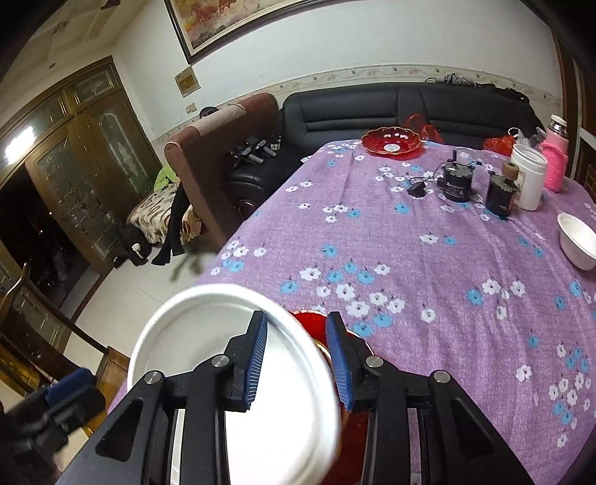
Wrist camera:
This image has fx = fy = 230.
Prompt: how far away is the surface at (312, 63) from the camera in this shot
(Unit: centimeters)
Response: approximately 122.1 centimeters

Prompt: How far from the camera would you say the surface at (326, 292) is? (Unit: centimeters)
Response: approximately 28.5 centimeters

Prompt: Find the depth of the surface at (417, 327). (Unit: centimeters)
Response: approximately 21.6 centimeters

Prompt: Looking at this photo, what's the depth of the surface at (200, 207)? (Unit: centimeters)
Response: approximately 132.7 centimeters

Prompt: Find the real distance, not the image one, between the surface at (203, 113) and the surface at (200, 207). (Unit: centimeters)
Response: approximately 90.5 centimeters

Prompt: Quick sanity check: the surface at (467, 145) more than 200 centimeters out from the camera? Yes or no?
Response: no

